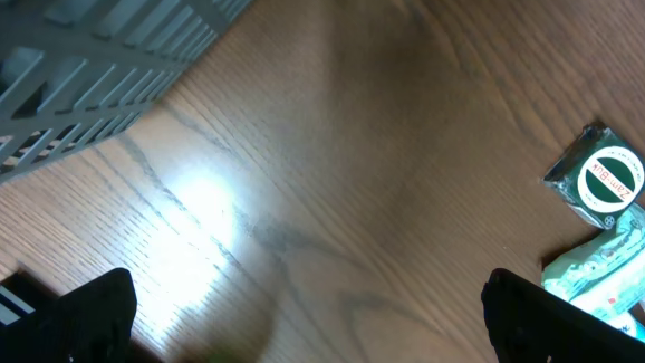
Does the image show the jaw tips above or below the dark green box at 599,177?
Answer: Below.
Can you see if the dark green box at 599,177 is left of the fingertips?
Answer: no
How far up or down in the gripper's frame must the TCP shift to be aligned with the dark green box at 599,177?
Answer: Down: 69 mm.
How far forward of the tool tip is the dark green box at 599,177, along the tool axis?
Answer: Approx. 191 mm.
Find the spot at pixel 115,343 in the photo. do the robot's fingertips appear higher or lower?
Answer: Higher.
